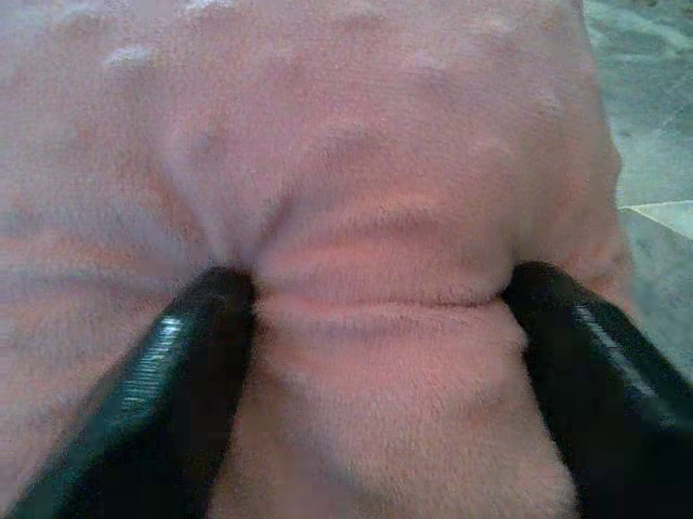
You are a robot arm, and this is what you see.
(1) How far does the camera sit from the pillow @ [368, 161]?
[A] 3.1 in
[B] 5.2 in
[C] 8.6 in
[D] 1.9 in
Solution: A
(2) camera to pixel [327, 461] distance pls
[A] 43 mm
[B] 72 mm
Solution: B
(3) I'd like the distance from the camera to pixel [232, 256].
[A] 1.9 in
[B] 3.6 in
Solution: B
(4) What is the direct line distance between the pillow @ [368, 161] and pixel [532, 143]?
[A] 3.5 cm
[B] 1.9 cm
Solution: A
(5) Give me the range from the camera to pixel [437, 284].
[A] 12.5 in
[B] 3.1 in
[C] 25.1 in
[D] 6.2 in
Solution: B
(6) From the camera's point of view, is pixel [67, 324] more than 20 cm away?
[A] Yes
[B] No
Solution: B
